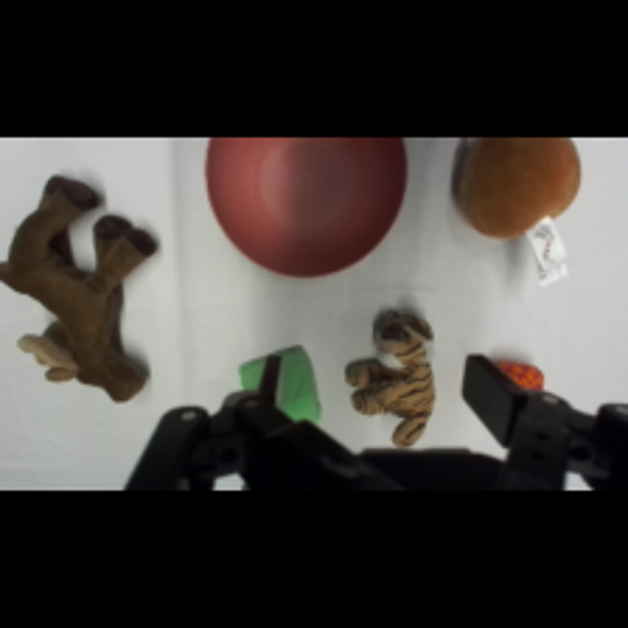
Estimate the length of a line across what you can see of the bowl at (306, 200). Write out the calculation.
Physical span ≈ 16.7 cm
Opposite edges: (214, 207), (396, 207)
Span in pixels = 396 − 214 = 182 px
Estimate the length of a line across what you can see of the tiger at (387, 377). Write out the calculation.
Physical span ≈ 9.7 cm
Opposite edges: (346, 377), (433, 377)
Span in pixels = 433 − 346 = 87 px
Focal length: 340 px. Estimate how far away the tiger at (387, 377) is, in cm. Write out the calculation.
Depth = focal length × physical span ÷ span in pixels = 340 × 9.7 ÷ 87 = 37.9 cm
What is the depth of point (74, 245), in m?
0.368
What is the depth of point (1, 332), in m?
0.397
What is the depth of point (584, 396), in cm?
43.1
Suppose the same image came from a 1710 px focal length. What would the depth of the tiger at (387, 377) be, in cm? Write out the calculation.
Depth = focal length × physical span ÷ span in pixels = 1710 × 9.7 ÷ 87 = 190.7 cm
